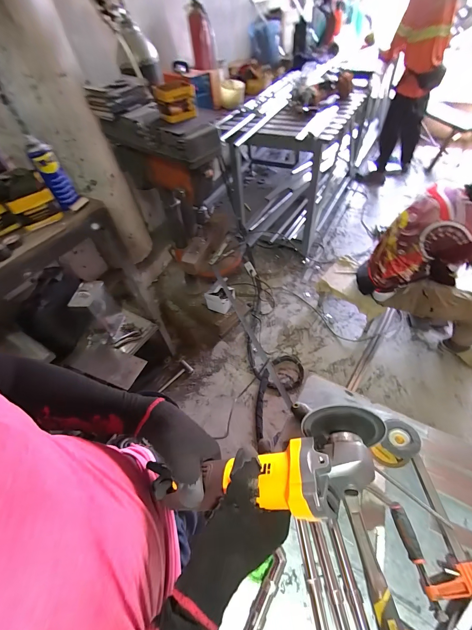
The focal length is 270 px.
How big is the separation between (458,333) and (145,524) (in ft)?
5.044

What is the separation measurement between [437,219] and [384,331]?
771mm

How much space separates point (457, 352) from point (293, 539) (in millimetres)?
1583

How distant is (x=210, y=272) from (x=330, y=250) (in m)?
1.343

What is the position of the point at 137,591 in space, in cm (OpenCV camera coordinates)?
(-10.1, 28.4, 28.0)

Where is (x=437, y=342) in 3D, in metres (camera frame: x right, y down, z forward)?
(1.222, 0.164, 1.651)

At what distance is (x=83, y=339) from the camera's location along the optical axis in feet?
4.409

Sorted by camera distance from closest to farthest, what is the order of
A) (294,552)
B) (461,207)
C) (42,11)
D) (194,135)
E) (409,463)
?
(294,552) → (409,463) → (194,135) → (461,207) → (42,11)

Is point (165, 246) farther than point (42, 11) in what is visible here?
Yes

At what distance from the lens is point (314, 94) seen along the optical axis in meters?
1.776

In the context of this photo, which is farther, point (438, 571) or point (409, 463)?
point (409, 463)

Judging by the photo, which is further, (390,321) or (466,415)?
(390,321)

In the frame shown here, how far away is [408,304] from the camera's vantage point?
1.350 m

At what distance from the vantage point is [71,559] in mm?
221

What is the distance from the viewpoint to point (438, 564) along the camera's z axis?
1.397 feet

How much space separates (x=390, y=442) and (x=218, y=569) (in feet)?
1.313

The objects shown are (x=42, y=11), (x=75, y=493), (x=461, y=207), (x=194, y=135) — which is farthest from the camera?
(x=42, y=11)

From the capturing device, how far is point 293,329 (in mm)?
1809

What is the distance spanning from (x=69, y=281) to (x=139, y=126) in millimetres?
746

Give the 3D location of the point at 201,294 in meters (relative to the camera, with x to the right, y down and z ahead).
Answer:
(-0.243, -0.143, 1.919)

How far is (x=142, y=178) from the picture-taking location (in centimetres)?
141.2

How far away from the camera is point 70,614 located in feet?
0.671

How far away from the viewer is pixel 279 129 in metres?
1.672
